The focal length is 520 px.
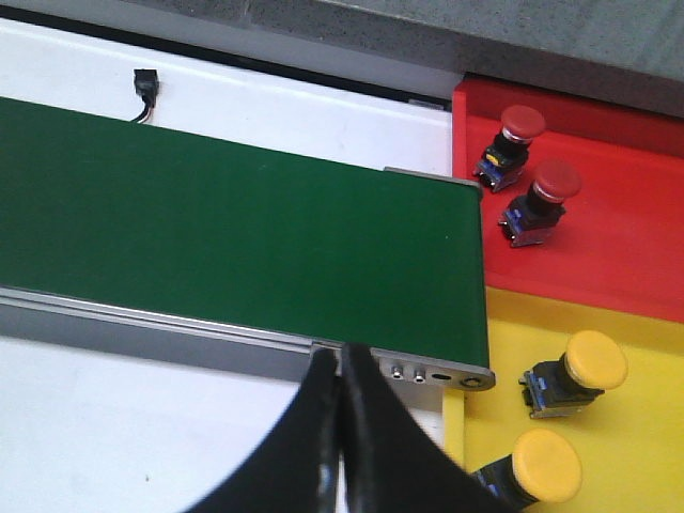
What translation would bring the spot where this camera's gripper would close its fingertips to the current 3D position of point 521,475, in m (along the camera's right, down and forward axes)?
(0.092, 0.088, 0.159)

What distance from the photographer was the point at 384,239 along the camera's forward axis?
14.36 inches

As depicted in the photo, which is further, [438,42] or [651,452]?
[438,42]

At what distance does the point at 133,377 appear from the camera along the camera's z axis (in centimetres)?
35.4

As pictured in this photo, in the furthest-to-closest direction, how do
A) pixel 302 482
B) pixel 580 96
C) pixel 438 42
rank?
1. pixel 580 96
2. pixel 438 42
3. pixel 302 482

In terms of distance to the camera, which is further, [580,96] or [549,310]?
[580,96]

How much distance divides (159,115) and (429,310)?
323 millimetres

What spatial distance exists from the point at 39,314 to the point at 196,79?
0.30 meters

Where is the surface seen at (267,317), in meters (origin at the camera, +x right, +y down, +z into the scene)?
(-0.043, 0.045, 0.317)

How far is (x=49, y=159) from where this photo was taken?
36.1 centimetres

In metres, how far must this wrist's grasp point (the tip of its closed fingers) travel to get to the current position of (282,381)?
0.26

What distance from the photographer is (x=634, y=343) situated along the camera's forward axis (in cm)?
41.9

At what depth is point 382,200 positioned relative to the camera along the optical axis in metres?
0.38

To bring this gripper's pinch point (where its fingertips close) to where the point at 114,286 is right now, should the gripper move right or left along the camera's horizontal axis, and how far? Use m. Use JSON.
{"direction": "left", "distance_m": 0.136}

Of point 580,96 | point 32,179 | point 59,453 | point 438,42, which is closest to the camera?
point 59,453

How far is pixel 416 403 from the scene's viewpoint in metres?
0.37

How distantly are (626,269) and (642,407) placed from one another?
0.421ft

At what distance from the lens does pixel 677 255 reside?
0.49 meters

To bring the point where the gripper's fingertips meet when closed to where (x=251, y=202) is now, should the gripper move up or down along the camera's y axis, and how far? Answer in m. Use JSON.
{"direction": "up", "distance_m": 0.061}

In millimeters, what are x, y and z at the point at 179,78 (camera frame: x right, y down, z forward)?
(-161, -167, 533)

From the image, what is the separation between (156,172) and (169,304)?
0.10 meters

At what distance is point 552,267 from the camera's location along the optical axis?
45.8 centimetres

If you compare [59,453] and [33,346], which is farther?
[33,346]

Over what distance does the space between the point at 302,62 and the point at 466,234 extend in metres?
0.28

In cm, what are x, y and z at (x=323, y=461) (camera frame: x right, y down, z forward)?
(-0.2, 3.0, 7.2)

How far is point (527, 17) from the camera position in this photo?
51.3 centimetres

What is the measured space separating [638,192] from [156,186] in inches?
17.93
